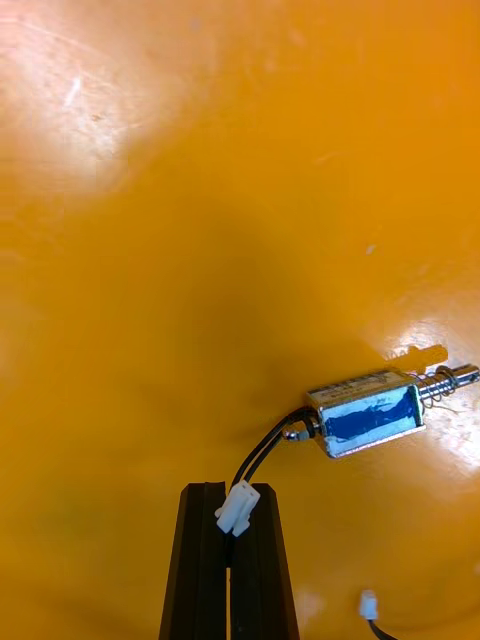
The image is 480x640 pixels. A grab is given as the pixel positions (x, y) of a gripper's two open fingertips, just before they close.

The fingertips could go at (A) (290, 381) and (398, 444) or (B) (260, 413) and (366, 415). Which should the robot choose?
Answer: A

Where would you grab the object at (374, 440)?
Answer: [[334, 347], [351, 457]]

